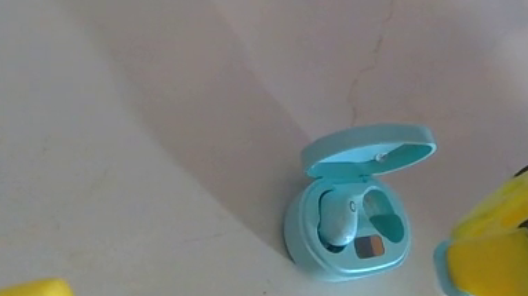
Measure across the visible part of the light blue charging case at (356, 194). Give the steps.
Actual size ≈ 6.0 cm
Endpoints: (334, 280), (375, 125)
Size in pixels = √((375 − 334)² + (280 − 125)²) = 160 px
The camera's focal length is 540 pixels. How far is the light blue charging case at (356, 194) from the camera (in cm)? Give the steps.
Distance from the camera = focal length × actual size ÷ size in pixels = 540 × 6.0 ÷ 160 = 20.2 cm
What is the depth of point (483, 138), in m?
0.343
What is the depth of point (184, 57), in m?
0.220
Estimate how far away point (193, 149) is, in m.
0.203
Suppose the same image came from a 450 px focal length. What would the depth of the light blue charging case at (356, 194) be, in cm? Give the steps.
Distance from the camera = focal length × actual size ÷ size in pixels = 450 × 6.0 ÷ 160 = 16.9 cm
